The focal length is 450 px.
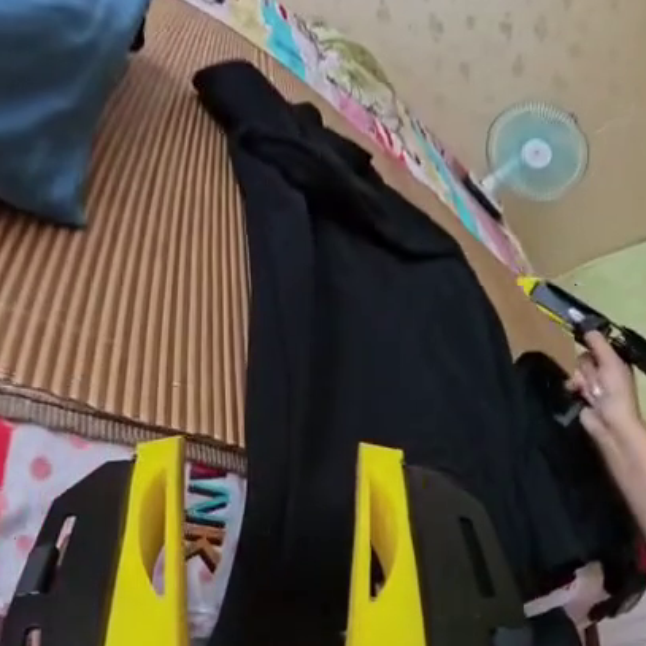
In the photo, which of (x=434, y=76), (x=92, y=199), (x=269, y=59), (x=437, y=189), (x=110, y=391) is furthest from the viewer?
(x=434, y=76)

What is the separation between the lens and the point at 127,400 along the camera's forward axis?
0.635 feet

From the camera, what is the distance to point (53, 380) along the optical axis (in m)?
0.174

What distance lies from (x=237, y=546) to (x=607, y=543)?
569 mm

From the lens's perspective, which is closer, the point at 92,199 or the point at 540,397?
the point at 92,199

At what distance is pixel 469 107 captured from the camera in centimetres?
174.3

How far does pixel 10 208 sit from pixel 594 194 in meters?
2.469

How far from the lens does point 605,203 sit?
2101 millimetres

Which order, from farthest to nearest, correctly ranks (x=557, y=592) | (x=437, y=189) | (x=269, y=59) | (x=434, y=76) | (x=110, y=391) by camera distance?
1. (x=434, y=76)
2. (x=437, y=189)
3. (x=269, y=59)
4. (x=557, y=592)
5. (x=110, y=391)

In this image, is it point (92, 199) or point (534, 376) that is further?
point (534, 376)

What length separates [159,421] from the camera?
198mm

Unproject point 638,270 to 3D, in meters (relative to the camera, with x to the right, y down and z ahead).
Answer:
(1.757, -0.399, 2.235)

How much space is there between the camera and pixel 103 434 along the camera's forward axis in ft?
0.577

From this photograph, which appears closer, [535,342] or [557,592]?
[557,592]

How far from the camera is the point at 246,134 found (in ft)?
1.391

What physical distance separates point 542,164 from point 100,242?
69.39 inches

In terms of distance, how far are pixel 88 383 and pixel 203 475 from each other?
7.2 centimetres

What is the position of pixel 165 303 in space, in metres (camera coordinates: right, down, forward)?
(-0.090, -0.014, 0.254)

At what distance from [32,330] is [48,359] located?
0.018 m

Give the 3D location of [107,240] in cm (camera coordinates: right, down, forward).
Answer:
(-12.6, -5.5, 25.2)

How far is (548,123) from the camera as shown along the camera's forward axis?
1.528 m

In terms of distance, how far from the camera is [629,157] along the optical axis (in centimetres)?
189.5

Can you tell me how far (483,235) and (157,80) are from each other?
1.106 metres
